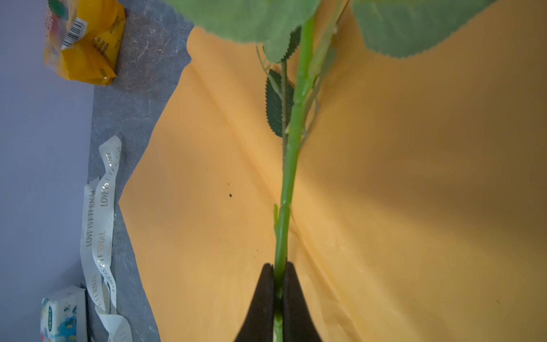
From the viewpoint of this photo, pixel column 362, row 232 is 13.4 cm away.
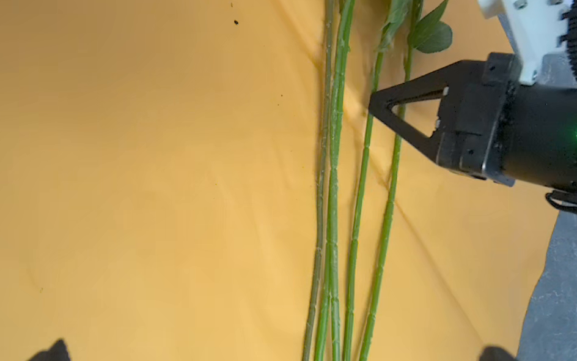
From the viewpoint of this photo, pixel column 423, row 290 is 38.2 cm away.
